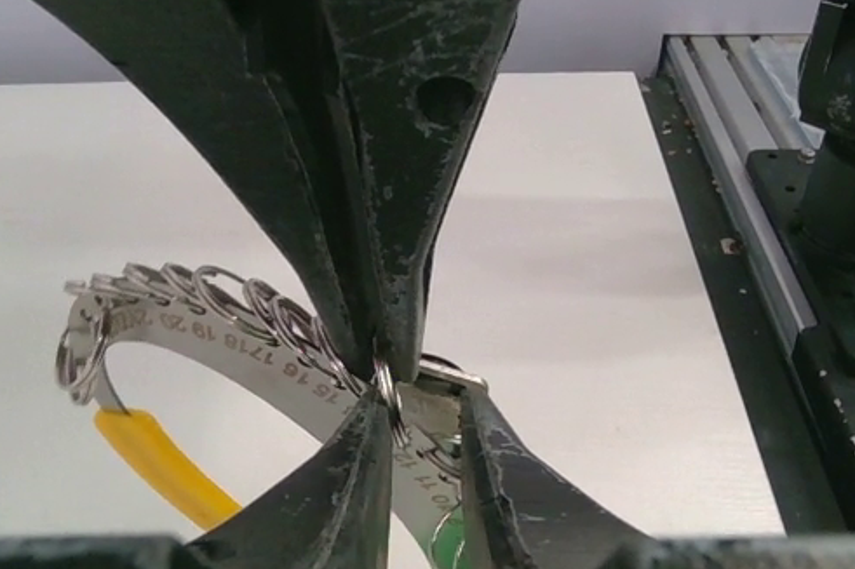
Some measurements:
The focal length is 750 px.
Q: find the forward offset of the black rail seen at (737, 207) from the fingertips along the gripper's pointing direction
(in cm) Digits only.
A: 27.2
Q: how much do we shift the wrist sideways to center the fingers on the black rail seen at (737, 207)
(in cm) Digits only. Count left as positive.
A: -19.4
